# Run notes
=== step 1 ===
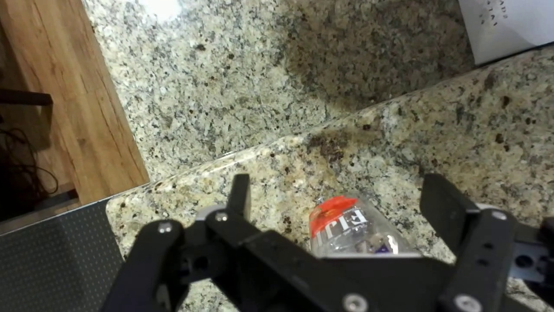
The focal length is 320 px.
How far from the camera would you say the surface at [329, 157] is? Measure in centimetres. 30.8cm.
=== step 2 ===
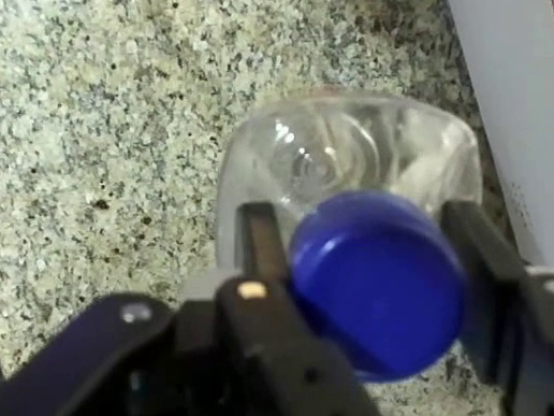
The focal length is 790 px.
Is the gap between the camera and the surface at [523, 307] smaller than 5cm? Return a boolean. False
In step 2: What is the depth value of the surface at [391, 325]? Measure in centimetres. 13.8cm.
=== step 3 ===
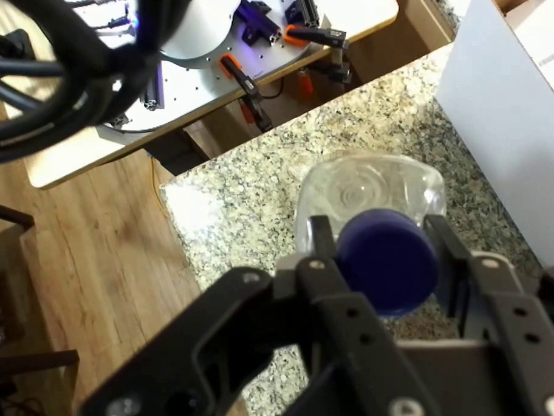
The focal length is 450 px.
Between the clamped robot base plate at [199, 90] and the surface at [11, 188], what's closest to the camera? The clamped robot base plate at [199, 90].
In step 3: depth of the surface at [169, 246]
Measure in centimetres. 159.1cm.
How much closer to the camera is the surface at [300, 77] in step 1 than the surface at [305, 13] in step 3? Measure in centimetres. 30.1cm.
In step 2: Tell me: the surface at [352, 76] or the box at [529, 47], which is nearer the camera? The box at [529, 47].
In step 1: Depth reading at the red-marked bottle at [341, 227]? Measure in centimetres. 21.3cm.
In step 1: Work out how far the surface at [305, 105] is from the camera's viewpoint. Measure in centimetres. 41.9cm.
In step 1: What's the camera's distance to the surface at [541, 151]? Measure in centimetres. 29.9cm.
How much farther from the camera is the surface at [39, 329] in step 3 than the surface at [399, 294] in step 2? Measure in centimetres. 144.7cm.
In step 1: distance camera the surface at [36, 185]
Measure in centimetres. 132.4cm.
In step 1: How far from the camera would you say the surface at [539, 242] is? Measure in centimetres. 11.0cm.
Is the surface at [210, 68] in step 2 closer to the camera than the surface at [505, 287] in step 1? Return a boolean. False
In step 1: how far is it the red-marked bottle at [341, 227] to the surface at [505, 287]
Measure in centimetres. 14.0cm.
